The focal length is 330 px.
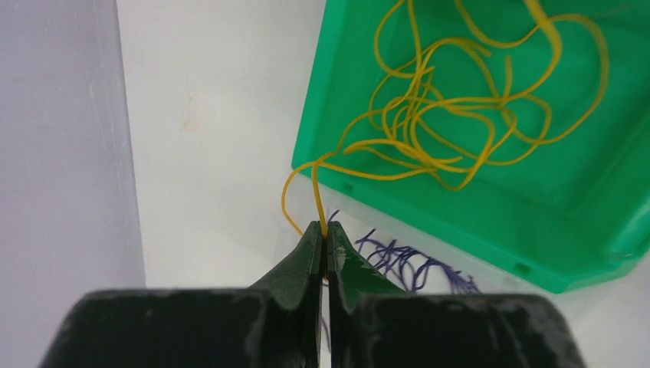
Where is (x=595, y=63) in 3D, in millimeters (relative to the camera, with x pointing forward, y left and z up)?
(168, -136, 62)

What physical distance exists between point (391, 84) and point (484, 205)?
8.7 cm

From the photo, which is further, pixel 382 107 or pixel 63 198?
pixel 63 198

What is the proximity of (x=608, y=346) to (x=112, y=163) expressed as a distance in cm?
49.4

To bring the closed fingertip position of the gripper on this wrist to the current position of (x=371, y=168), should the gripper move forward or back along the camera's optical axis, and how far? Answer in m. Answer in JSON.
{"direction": "forward", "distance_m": 0.032}

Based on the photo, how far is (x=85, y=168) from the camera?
0.36 metres

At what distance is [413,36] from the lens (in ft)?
0.61

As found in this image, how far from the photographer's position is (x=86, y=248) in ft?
1.31

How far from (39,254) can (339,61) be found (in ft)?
1.30

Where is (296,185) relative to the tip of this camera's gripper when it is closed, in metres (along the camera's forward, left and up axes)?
(0.137, 0.027, 0.018)

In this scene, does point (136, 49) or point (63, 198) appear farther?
point (63, 198)

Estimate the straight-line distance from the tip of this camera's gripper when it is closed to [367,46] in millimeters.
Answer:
92

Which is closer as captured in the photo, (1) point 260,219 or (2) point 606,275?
(2) point 606,275

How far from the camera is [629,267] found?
160 mm

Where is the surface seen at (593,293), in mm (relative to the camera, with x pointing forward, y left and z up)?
(209, -168, -69)

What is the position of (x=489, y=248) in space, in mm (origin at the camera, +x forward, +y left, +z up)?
(149, -72, -28)

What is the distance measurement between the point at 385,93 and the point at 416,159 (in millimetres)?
45

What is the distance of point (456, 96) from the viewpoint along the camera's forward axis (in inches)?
7.91

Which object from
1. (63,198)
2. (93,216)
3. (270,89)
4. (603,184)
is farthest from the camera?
(93,216)

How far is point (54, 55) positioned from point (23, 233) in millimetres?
181

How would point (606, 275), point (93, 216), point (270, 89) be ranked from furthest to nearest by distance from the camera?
point (93, 216)
point (270, 89)
point (606, 275)

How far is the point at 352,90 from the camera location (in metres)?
0.17

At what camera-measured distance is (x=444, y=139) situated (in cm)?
21.2

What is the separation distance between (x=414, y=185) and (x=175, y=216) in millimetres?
308

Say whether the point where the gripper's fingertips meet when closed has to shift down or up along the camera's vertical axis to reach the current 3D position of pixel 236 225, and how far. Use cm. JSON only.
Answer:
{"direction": "down", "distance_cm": 2.3}

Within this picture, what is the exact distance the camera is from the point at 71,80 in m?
0.32

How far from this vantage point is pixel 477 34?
18.3 centimetres
